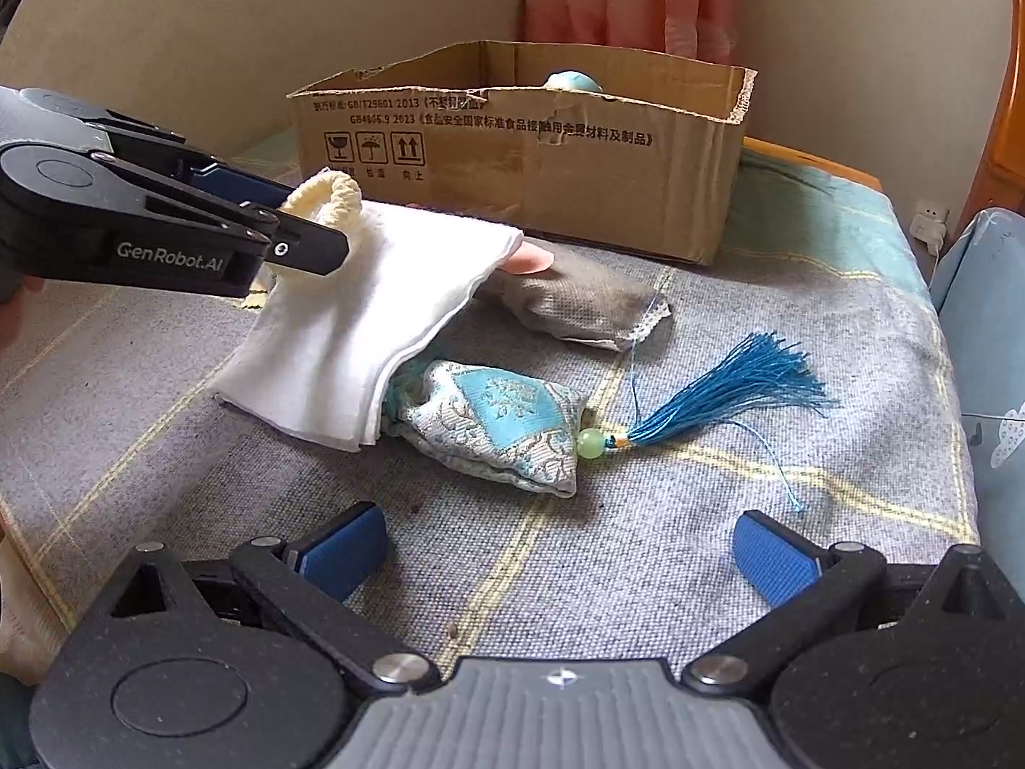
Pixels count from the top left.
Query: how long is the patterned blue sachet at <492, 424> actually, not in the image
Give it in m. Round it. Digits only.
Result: 0.06
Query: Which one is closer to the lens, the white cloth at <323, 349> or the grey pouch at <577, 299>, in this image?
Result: white cloth
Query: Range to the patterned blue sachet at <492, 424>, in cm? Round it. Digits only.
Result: 15
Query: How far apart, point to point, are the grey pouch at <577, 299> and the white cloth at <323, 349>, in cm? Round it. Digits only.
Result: 9
